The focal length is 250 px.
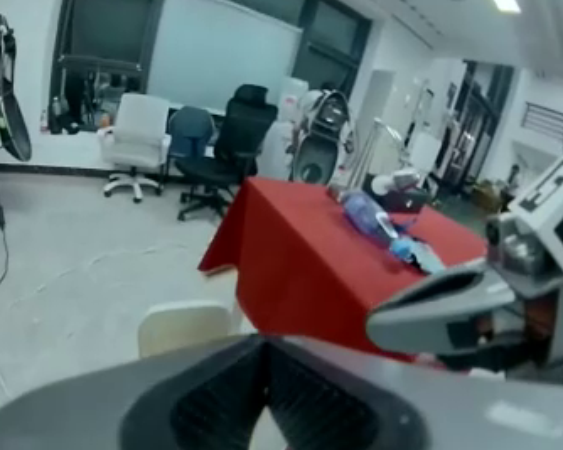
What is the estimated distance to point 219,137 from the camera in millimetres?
2083

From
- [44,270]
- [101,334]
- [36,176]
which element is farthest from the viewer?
[36,176]

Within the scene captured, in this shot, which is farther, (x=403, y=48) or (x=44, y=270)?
(x=403, y=48)

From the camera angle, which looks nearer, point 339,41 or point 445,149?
point 339,41

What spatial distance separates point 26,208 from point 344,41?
13.247 feet

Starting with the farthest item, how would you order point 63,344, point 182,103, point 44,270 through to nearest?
point 182,103
point 44,270
point 63,344

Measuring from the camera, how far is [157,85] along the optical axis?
220.8 cm

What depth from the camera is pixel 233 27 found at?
7.509 ft

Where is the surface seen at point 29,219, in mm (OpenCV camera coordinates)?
(-1666, -13, 1235)

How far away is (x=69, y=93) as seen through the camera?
1834mm

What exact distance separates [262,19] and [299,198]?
2868 millimetres

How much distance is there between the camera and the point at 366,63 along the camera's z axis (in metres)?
3.071

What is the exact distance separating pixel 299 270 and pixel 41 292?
1.255 m

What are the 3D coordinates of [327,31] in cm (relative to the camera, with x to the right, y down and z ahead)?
(65.4, -254.1, 282.6)

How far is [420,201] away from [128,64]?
270.5 cm

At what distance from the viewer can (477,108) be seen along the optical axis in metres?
5.060

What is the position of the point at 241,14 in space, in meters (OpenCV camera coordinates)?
(-0.397, -2.313, 2.255)

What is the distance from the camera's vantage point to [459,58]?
3.105 metres

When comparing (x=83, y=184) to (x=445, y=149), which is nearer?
(x=83, y=184)

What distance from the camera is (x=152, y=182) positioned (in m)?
2.105

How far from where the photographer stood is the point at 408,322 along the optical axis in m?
0.158

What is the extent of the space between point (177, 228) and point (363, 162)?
146.6cm

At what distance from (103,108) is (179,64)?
907 mm
